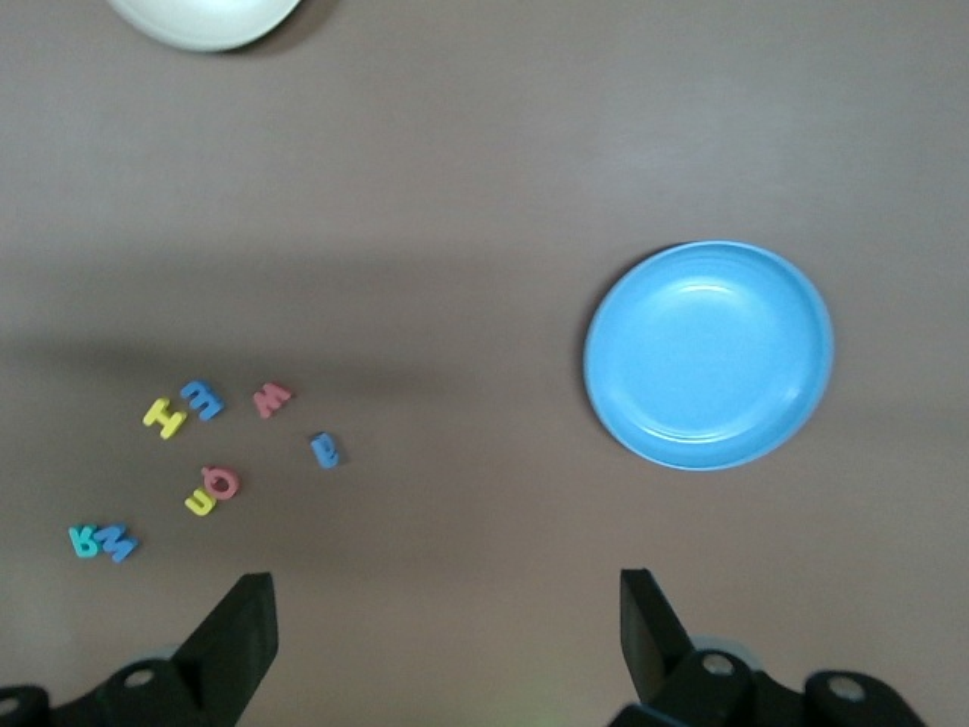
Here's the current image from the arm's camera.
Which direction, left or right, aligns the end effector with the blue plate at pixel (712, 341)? Relative to the gripper, the blue plate at pixel (712, 341) is on the right.
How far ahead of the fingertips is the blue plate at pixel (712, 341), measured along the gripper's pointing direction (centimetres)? The remaining forward travel before the fingers are even with the blue plate at pixel (712, 341) is 34.2 centimeters.
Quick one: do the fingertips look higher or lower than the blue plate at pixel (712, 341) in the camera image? The fingertips are lower in the camera image.
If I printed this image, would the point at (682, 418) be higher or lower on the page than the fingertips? In the image, the point at (682, 418) appears higher than the fingertips.
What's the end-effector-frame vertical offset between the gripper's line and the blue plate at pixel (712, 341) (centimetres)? The vertical component of the blue plate at pixel (712, 341)'s offset from the gripper axis, in the wrist image, is 4.1 centimeters up.
